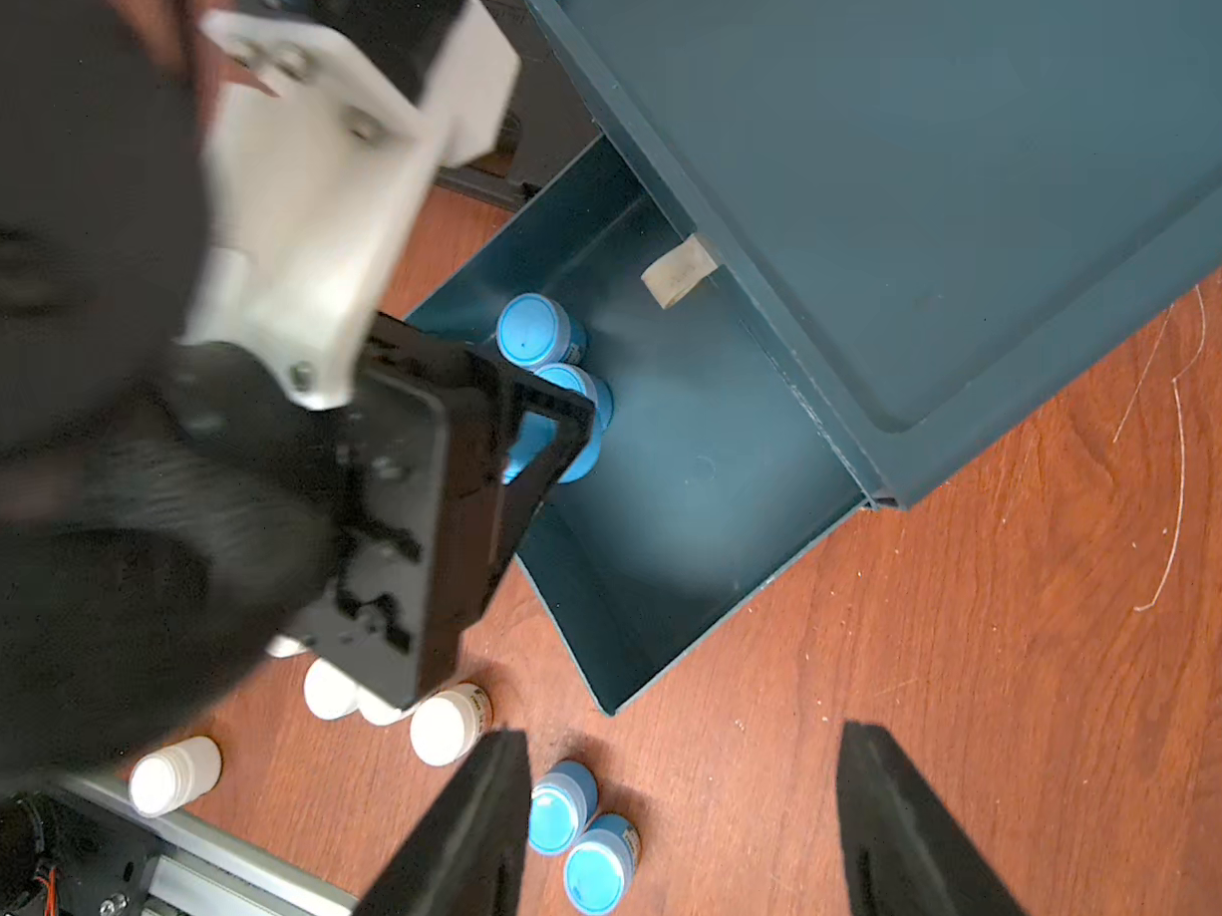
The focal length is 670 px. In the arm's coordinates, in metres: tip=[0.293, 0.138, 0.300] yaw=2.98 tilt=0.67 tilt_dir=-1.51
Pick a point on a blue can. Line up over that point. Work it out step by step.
Blue can: at (564, 800)
Where the gripper would land: (784, 594)
Gap right in the picture ≈ -0.115 m
Gap up in the picture ≈ -0.099 m
Picture right, in the arm's axes = (cos(yaw), sin(yaw)) = (cos(2.98), sin(2.98)) = (-0.987, 0.161)
Picture up, in the arm's axes = (-sin(yaw), cos(yaw)) = (-0.161, -0.987)
Move = gap right × picture right + gap up × picture up = -0.115 × (-0.987, 0.161) + (-0.099) × (-0.161, -0.987) = (0.129, 0.079) m
Target = tip + move = (0.293, 0.138) + (0.129, 0.079) = (0.422, 0.217) m
Length of the move = √(0.129² + 0.079²) = 0.151 m
Lined up before moving (within 0.02 m)? 0.151 ≥ 0.02, so no
